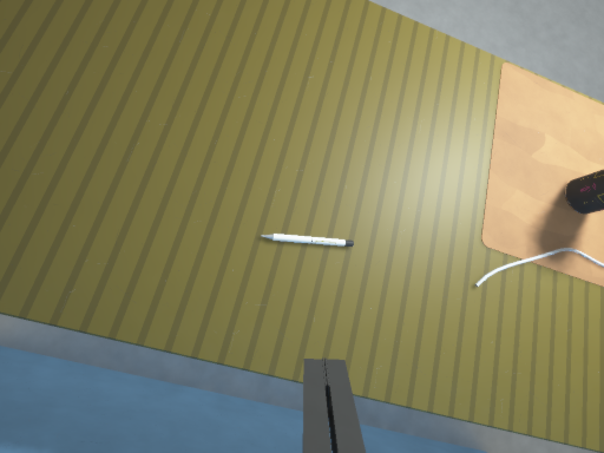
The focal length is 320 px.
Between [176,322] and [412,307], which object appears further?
[412,307]

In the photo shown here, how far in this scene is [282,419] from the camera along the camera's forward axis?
0.791 meters

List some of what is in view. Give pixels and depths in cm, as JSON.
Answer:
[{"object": "pen", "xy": [309, 240], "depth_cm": 36.5}]

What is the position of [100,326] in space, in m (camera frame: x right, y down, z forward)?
(-0.193, 0.096, 0.309)

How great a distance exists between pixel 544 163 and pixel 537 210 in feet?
0.255

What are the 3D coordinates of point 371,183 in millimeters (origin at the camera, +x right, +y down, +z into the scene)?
(87, -54, 406)

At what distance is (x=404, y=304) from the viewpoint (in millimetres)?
381

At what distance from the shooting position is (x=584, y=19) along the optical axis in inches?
60.31

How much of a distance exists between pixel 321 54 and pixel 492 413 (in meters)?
0.491

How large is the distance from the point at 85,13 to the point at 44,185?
0.687 ft

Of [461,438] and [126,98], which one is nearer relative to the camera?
[126,98]

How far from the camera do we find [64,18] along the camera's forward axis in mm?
364

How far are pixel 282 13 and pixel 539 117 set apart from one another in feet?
1.344

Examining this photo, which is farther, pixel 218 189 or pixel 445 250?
pixel 445 250

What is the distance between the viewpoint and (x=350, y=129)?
416 millimetres

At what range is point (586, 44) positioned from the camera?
1.498m

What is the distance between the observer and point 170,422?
60.5cm

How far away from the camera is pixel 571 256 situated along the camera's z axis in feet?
1.472
